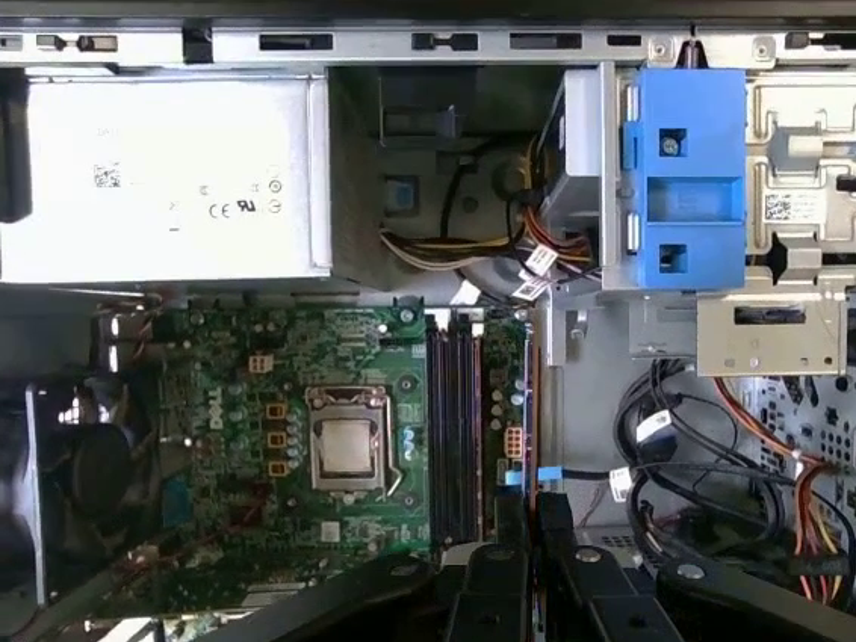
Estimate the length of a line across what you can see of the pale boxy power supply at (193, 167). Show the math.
True size ≈ 7.8 cm
Opposite edges: (192, 280), (194, 77)
Size in the image = √((194 − 192)² + (280 − 77)²) = 203 px
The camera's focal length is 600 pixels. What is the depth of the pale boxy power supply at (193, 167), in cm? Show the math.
Depth = focal length × true size / size in the image = 600 × 7.8 / 203 = 23.1 cm
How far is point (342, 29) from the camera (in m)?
0.22
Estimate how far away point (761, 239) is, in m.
0.23
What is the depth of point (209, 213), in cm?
23.1
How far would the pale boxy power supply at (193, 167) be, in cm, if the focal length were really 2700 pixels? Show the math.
Depth = focal length × true size / size in the image = 2700 × 7.8 / 203 = 103.7 cm
